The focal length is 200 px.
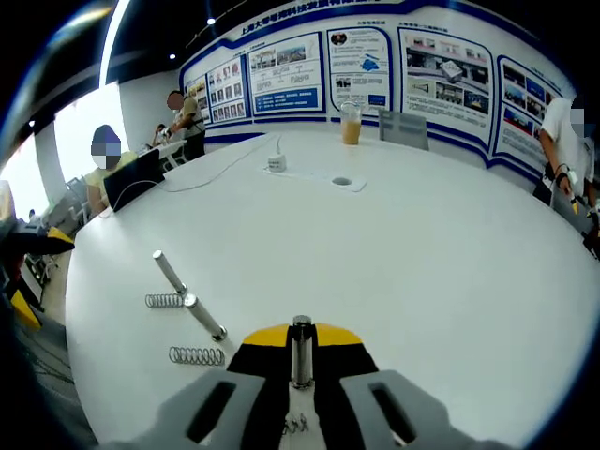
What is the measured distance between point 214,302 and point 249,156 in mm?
575

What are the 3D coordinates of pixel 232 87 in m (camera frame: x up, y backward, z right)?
(2.297, -2.375, -1.138)

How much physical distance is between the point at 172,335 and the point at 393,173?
0.528m

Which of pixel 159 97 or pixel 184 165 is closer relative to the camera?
pixel 184 165

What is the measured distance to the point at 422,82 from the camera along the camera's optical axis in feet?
3.876

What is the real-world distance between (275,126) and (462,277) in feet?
9.155

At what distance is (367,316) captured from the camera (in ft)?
0.536

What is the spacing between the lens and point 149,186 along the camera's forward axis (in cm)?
51.3

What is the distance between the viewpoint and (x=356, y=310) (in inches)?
6.65

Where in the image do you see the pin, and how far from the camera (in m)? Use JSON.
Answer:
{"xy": [300, 352], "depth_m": 0.106}

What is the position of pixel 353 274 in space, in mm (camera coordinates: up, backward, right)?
(-46, -205, 54)

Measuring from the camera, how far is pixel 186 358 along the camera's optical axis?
12.4 cm

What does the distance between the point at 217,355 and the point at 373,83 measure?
220.2cm

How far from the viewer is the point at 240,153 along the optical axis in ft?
2.261

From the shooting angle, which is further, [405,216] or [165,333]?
[405,216]

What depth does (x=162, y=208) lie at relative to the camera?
0.372 metres

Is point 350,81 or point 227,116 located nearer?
point 350,81

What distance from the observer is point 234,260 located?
0.232m
